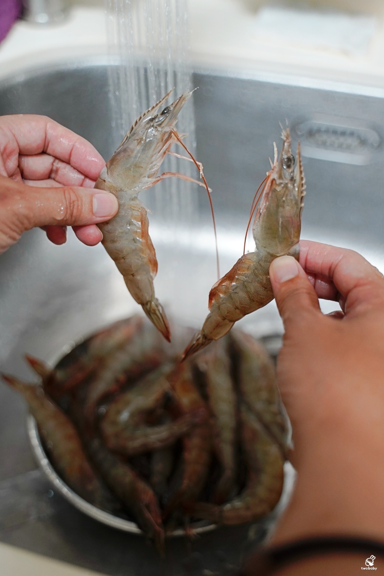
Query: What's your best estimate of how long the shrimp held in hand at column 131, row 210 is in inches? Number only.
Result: 6.1
